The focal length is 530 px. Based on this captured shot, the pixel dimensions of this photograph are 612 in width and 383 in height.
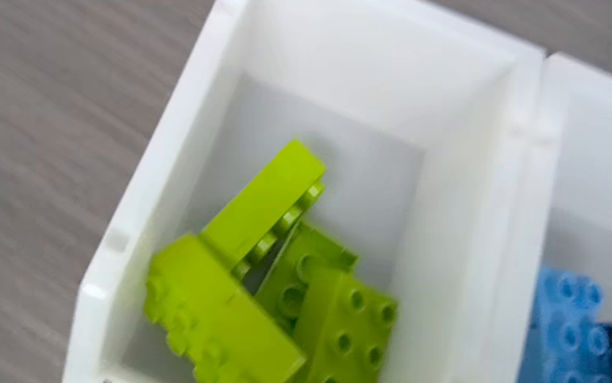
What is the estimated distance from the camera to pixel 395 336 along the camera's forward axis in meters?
0.215

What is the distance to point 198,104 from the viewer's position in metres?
0.179

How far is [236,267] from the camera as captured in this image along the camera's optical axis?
0.212 m

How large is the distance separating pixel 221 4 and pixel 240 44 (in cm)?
2.5

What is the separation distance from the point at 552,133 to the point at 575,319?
67 millimetres

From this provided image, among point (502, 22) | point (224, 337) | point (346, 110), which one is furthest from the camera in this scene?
point (502, 22)

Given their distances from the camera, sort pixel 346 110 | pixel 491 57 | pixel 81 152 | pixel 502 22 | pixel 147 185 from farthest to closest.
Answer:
pixel 502 22 → pixel 346 110 → pixel 81 152 → pixel 491 57 → pixel 147 185

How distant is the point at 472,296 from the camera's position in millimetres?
178

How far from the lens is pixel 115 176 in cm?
24.4

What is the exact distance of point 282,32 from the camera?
0.777ft

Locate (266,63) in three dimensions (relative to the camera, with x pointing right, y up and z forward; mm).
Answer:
(-22, 58, 259)

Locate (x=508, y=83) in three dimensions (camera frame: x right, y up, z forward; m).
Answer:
(0.072, 0.037, 0.209)

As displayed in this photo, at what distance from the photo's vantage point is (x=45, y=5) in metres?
0.263

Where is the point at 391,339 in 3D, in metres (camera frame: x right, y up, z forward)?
(0.032, -0.055, 0.216)

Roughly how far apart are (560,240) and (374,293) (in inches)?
4.59

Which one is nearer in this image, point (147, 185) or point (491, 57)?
point (147, 185)

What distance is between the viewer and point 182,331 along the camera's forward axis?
0.195 meters

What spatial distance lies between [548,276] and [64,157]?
0.212 meters

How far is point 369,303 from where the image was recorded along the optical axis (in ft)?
0.706

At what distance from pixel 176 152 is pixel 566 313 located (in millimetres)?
156

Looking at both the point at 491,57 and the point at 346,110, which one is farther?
the point at 346,110

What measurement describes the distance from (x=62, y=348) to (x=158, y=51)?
0.144 metres

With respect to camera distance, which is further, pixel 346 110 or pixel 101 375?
pixel 346 110
